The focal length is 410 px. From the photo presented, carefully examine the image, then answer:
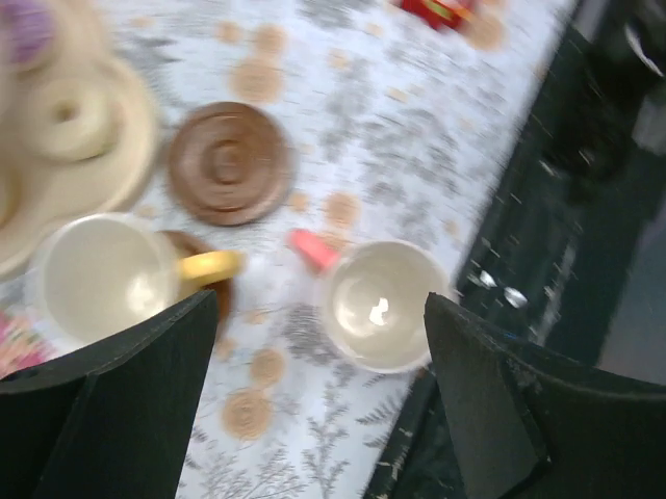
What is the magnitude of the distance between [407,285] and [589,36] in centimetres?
32.4

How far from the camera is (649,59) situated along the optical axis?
323 mm

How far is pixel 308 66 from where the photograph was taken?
372 millimetres

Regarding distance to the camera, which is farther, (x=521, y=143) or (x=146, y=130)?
(x=521, y=143)

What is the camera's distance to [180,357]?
11.4 cm

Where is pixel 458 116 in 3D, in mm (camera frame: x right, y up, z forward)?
(122, 125, 371)

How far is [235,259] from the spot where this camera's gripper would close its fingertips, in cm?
11.9

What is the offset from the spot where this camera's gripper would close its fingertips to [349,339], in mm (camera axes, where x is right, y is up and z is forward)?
(18, -40, 127)

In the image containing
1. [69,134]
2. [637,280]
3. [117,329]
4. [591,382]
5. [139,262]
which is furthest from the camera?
[637,280]

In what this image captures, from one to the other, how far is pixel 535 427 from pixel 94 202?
0.361 m

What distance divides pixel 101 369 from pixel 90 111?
0.321 metres

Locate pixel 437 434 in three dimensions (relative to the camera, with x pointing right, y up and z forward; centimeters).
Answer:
(9.5, -15.2, 34.0)

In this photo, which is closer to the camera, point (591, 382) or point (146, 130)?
point (591, 382)

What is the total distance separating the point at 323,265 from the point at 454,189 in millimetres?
170

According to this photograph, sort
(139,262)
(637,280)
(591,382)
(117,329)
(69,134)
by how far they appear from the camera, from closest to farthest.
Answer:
1. (591,382)
2. (117,329)
3. (139,262)
4. (69,134)
5. (637,280)

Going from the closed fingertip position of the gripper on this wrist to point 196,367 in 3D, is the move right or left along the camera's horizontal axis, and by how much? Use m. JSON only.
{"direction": "left", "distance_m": 0.039}

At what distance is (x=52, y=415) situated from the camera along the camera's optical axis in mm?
60

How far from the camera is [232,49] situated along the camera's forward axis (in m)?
0.372

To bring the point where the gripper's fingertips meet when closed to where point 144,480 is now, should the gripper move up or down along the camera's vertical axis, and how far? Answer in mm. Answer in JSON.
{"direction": "down", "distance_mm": 34}

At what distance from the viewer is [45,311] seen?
0.229 m

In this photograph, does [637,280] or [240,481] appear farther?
[637,280]

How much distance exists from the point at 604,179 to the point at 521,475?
1.239ft

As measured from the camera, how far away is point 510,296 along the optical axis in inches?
13.97

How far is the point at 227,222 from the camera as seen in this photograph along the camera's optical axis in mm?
342

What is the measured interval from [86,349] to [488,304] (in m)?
0.330

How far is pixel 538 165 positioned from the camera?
36.8 cm

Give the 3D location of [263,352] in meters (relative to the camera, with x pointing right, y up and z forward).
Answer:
(-0.051, -0.083, 0.339)
